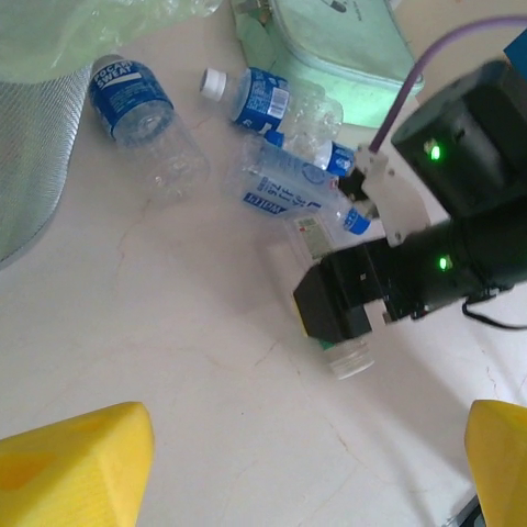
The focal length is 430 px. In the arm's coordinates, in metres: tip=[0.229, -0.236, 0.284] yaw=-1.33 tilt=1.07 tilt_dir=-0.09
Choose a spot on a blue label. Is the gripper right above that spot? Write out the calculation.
Blue label: pixel (265, 107)
Where the gripper would land: (113, 486)
Error right in the picture ≈ 0.072 m
Error up in the picture ≈ 0.360 m
Picture right, in the arm's axes = (cos(yaw), sin(yaw)) = (cos(-1.33), sin(-1.33)) = (0.238, -0.971)
Picture up, in the arm's axes = (-sin(yaw), cos(yaw)) = (0.971, 0.238)
Move = error right × picture right + error up × picture up = 0.072 × (0.238, -0.971) + 0.360 × (0.971, 0.238) = (0.367, 0.016) m
Target = tip + move = (0.229, -0.236) + (0.367, 0.016) = (0.596, -0.220) m
Distance to move = √(0.367² + 0.016²) = 0.367 m
Lined up (within 0.02 m)? 0.367 ≥ 0.02, so no
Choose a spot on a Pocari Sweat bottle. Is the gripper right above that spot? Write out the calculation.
Pocari Sweat bottle: pixel (131, 103)
Where the gripper would land: (113, 486)
Error right in the picture ≈ -0.054 m (as if seen from straight overhead; perspective puts the point's pixel right of the landing spot)
Error up in the picture ≈ 0.288 m
Picture right, in the arm's axes = (cos(yaw), sin(yaw)) = (cos(-1.33), sin(-1.33)) = (0.238, -0.971)
Picture up, in the arm's axes = (-sin(yaw), cos(yaw)) = (0.971, 0.238)
Move = error right × picture right + error up × picture up = -0.054 × (0.238, -0.971) + 0.288 × (0.971, 0.238) = (0.267, 0.121) m
Target = tip + move = (0.229, -0.236) + (0.267, 0.121) = (0.496, -0.115) m
Distance to move = √(0.267² + 0.121²) = 0.293 m
Lined up (within 0.02 m)? 0.293 ≥ 0.02, so no
